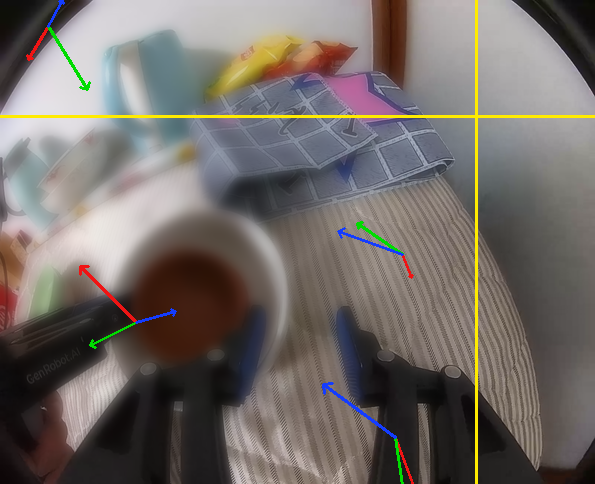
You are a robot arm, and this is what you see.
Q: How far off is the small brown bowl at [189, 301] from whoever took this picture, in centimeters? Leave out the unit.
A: 12.7
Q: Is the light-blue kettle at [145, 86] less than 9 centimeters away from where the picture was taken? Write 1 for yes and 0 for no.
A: 0
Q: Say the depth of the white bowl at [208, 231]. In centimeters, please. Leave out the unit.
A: 14.2
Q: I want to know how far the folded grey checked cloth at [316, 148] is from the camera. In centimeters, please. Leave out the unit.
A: 20.5
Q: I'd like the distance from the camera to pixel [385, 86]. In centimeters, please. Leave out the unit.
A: 21.3
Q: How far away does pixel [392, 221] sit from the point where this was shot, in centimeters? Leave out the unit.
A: 19.5
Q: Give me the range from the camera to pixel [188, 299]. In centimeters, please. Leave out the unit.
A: 12.7
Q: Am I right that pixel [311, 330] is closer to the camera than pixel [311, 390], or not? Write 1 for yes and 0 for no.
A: 0
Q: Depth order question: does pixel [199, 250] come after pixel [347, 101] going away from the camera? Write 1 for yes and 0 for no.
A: 0
